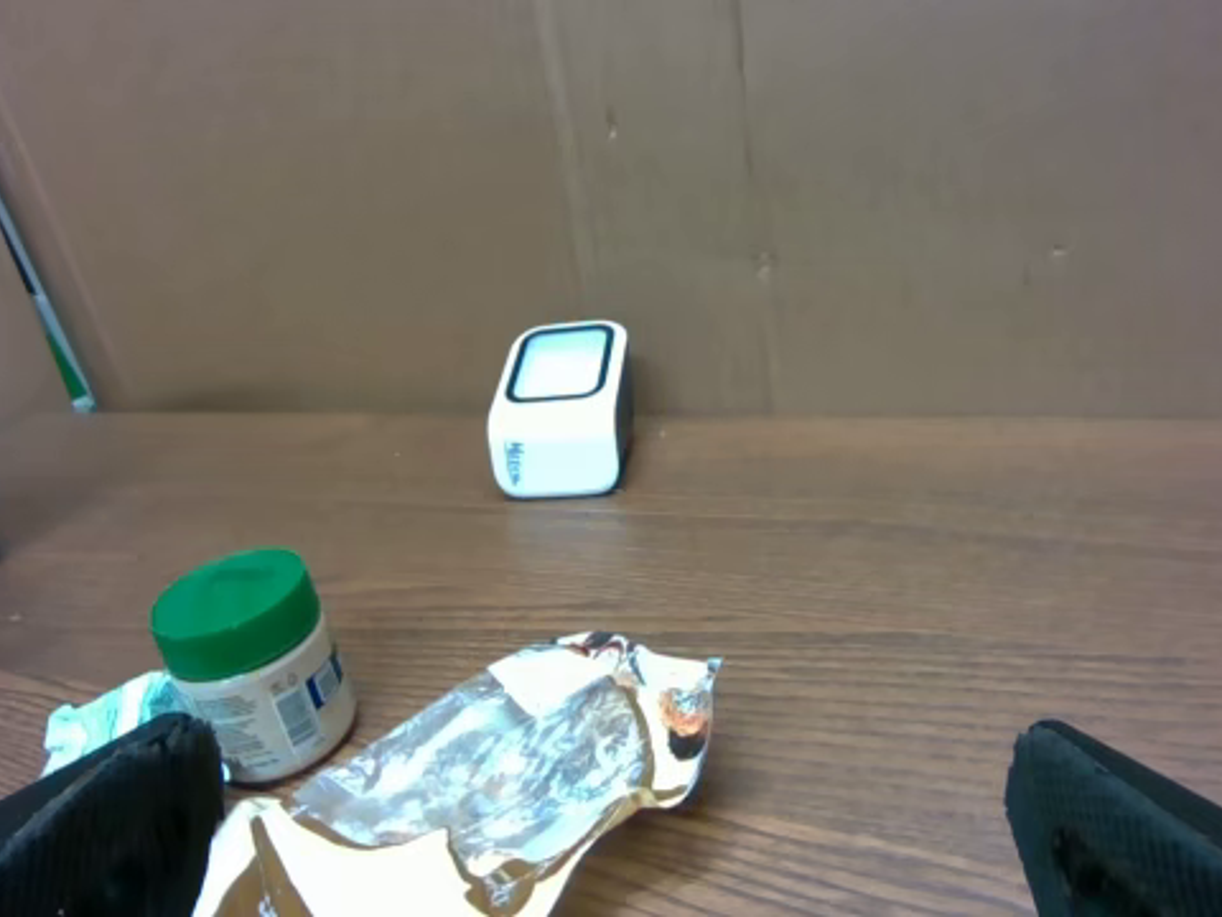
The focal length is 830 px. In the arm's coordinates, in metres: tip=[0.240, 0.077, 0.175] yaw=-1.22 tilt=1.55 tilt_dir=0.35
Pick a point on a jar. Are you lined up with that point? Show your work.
Jar: pixel (238, 625)
Going straight down, the gripper lands: below the image
Error right in the image ≈ -0.171 m
Error up in the image ≈ 0.194 m
Image right, in the arm's axes = (cos(yaw), sin(yaw)) = (cos(-1.22), sin(-1.22)) = (0.344, -0.939)
Image up, in the arm's axes = (-sin(yaw), cos(yaw)) = (0.939, 0.344)
Move = error right × image right + error up × image up = -0.171 × (0.344, -0.939) + 0.194 × (0.939, 0.344) = (0.123, 0.227) m
Goal = tip + move = (0.240, 0.077) + (0.123, 0.227) = (0.363, 0.304) m
Distance to move = √(0.123² + 0.227²) = 0.258 m
Lined up (within 0.02 m)? 0.258 ≥ 0.02, so no
